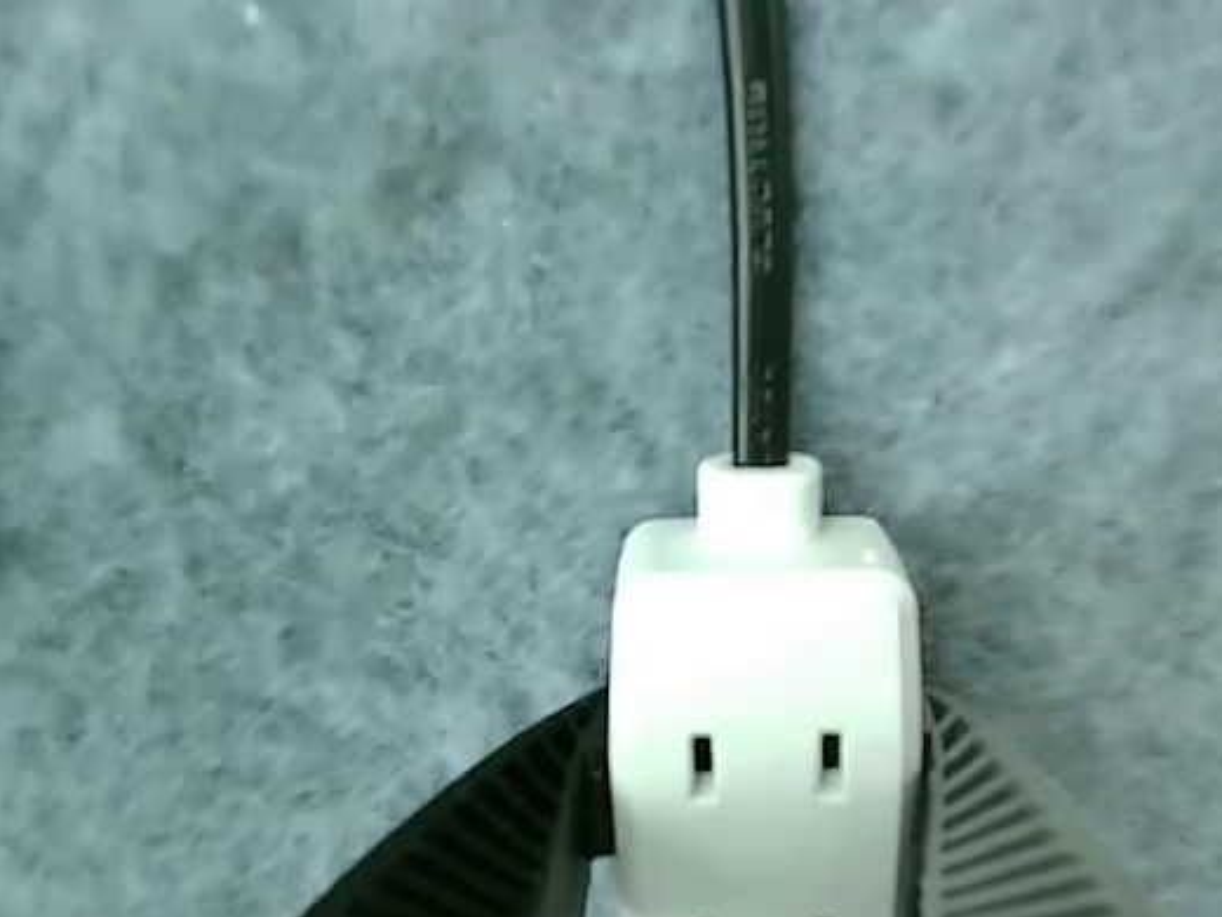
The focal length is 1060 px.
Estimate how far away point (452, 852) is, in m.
0.097
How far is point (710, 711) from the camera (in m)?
0.110
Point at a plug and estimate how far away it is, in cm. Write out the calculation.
Position in the image: (764, 617)
Endpoints: (609, 730), (920, 730)
Apparent span = 920 - 609 = 311 px
True span: about 3.2 cm
Distance from the camera = focal length * true span / apparent span = 1060 * 3.2 / 311 = 10.9 cm
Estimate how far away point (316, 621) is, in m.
0.151
